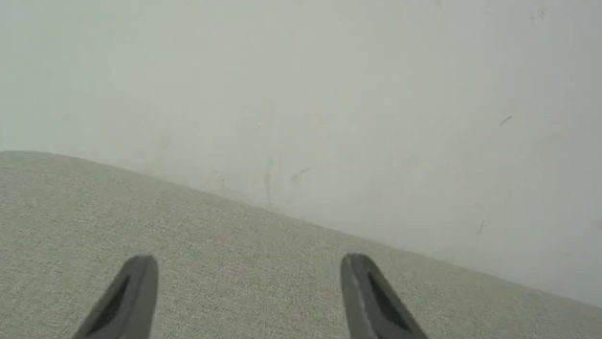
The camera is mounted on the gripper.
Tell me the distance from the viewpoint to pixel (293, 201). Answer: ~60.7 cm
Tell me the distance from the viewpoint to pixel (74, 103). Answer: ~60.0 cm
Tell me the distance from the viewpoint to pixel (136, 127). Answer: ~60.1 cm
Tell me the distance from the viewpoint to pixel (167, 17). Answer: ~54.2 cm
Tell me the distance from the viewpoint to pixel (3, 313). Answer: ~25.0 cm
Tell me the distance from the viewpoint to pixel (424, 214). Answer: ~58.7 cm
